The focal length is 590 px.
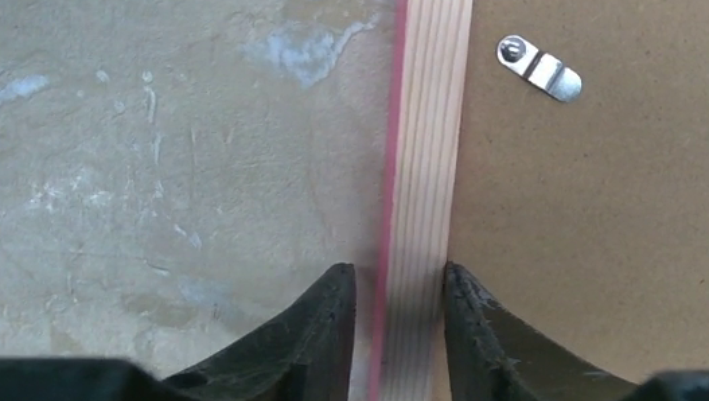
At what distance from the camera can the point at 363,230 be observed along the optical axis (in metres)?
0.16

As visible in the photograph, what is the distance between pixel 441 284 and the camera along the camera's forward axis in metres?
0.16

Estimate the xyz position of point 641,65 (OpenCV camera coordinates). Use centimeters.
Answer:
(7.4, -3.5, 14.3)

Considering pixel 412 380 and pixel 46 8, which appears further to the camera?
pixel 412 380

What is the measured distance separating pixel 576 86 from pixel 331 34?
0.206 ft

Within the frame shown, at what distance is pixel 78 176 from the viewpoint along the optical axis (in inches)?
5.92

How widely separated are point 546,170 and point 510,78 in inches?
1.04

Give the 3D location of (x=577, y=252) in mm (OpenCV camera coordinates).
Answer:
(62, 14, 157)

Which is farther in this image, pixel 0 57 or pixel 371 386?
pixel 371 386

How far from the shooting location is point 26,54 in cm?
14.1

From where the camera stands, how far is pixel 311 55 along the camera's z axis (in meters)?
0.14

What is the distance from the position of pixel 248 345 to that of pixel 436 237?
0.233 feet

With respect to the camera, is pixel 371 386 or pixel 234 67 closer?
pixel 234 67

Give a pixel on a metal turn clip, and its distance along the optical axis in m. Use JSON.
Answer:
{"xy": [540, 70], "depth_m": 0.141}

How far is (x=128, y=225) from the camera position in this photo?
0.15 meters

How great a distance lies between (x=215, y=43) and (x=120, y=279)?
2.63 inches

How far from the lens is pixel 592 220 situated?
0.15 m

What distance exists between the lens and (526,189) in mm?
151
